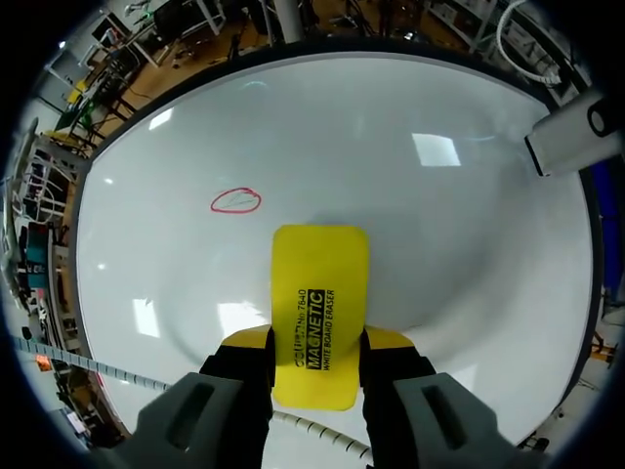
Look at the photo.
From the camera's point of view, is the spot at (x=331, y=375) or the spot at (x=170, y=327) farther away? As for the spot at (x=170, y=327) and the spot at (x=331, y=375), the farther away is the spot at (x=170, y=327).
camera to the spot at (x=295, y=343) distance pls The spot at (x=295, y=343) sits 9.0 cm from the camera.
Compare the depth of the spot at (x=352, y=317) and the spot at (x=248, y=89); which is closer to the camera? Out of the spot at (x=352, y=317) and the spot at (x=248, y=89), closest to the camera is the spot at (x=352, y=317).
